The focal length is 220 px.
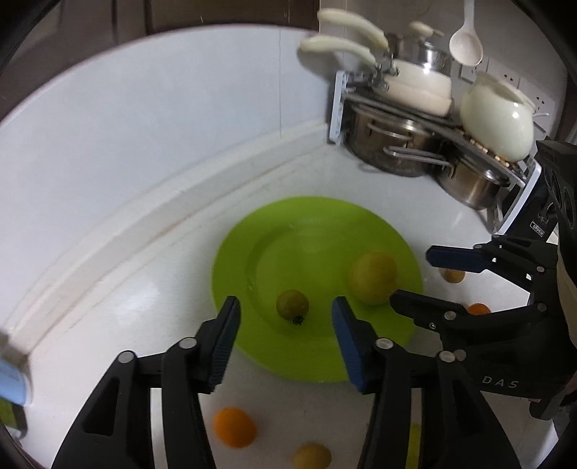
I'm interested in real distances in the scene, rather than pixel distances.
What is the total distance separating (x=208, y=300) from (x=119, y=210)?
0.534 feet

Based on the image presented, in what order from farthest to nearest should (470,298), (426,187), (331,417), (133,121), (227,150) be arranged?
(426,187)
(227,150)
(470,298)
(133,121)
(331,417)

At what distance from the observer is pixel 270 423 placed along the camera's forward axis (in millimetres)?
141

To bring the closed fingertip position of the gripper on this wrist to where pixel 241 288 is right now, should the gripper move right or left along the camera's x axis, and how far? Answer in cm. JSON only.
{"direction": "left", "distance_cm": 4.4}

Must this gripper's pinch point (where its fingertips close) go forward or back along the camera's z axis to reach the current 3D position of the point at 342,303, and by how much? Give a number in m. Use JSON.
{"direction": "back", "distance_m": 0.020}

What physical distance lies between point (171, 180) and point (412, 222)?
35.0 cm

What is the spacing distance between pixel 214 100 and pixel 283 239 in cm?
20.5

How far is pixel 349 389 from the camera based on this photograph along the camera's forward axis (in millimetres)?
160

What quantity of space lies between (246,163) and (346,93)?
23.8cm

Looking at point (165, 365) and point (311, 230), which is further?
point (311, 230)

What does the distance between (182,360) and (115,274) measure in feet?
0.827

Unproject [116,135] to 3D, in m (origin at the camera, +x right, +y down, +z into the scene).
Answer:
(-0.184, -0.119, 0.166)

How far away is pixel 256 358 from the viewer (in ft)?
0.533

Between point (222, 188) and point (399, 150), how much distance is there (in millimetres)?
288

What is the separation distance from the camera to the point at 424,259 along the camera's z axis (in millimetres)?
251

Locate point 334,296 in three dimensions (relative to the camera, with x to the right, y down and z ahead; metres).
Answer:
(0.049, 0.051, 0.216)

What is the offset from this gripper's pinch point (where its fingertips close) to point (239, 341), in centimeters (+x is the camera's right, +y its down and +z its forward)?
(-3.9, 4.7, 4.1)

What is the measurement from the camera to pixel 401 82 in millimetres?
266

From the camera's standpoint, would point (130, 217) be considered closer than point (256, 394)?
No

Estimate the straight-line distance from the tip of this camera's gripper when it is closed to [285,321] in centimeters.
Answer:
7.5

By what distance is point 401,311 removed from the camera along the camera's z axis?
0.432 ft

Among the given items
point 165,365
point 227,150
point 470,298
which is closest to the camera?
point 165,365

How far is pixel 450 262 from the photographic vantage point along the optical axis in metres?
0.144

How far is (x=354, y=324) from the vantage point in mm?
92

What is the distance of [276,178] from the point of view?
1.176 ft

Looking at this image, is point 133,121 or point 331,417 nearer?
point 331,417

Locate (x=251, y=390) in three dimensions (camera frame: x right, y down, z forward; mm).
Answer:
(-29, 125, 161)
